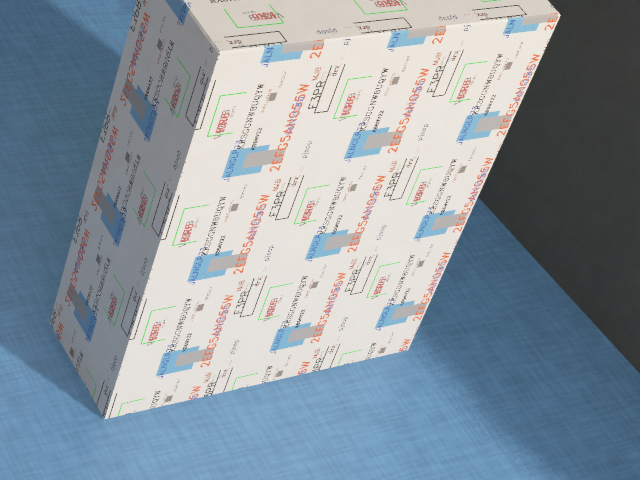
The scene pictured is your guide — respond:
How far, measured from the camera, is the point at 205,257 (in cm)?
75.7

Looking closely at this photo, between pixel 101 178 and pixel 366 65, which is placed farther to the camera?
pixel 101 178

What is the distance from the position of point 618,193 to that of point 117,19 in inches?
11.65

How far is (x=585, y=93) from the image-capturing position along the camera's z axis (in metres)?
0.92

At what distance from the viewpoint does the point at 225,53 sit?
67.5 cm

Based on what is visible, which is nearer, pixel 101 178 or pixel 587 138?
pixel 101 178

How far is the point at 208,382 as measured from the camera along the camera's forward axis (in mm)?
823

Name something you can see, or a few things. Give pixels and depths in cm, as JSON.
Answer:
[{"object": "box", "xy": [282, 186], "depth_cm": 74.9}]

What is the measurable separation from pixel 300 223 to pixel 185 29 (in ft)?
0.38

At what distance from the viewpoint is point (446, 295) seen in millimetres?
928

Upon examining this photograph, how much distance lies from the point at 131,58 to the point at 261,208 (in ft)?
0.26

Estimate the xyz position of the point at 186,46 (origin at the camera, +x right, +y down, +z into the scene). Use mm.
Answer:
(-50, -72, 693)

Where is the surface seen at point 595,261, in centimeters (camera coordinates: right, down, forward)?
(13.9, 1.1, 93.4)

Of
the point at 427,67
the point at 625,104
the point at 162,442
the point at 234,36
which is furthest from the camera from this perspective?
the point at 625,104

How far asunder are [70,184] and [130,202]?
0.542ft

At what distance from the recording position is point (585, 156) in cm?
92.4

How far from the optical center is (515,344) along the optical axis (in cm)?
91.6

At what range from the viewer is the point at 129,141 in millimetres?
743
